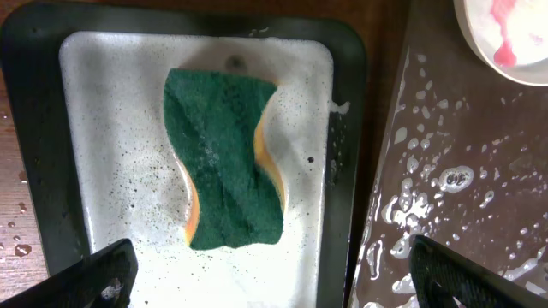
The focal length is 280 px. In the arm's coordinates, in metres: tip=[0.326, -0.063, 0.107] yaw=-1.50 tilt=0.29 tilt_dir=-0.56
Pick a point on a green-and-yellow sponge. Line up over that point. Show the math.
Green-and-yellow sponge: at (228, 158)
Spot straight below the gripper: (249, 175)
Gap right in the picture ≈ -0.013 m
Gap up in the picture ≈ 0.013 m
Picture right, in the arm's axes = (cos(yaw), sin(yaw)) = (cos(-1.50), sin(-1.50)) = (0.071, -0.997)
Picture up, in the arm's axes = (-sin(yaw), cos(yaw)) = (0.997, 0.071)
Move = gap right × picture right + gap up × picture up = -0.013 × (0.071, -0.997) + 0.013 × (0.997, 0.071) = (0.012, 0.014) m
Goal = tip + move = (0.326, -0.063) + (0.012, 0.014) = (0.338, -0.049) m
Distance to move = √(0.012² + 0.014²) = 0.018 m
Lined up to begin with (within 0.02 m)? 0.018 < 0.02, so yes
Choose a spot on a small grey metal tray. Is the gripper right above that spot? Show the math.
Small grey metal tray: at (43, 51)
Spot straight below the gripper: (249, 175)
Gap right in the picture ≈ -0.122 m
Gap up in the picture ≈ 0.076 m
Picture right, in the arm's axes = (cos(yaw), sin(yaw)) = (cos(-1.50), sin(-1.50)) = (0.071, -0.997)
Picture up, in the arm's axes = (-sin(yaw), cos(yaw)) = (0.997, 0.071)
Move = gap right × picture right + gap up × picture up = -0.122 × (0.071, -0.997) + 0.076 × (0.997, 0.071) = (0.067, 0.127) m
Goal = tip + move = (0.326, -0.063) + (0.067, 0.127) = (0.393, 0.064) m
Distance to move = √(0.067² + 0.127²) = 0.144 m
Lined up (within 0.02 m)? 0.144 ≥ 0.02, so no
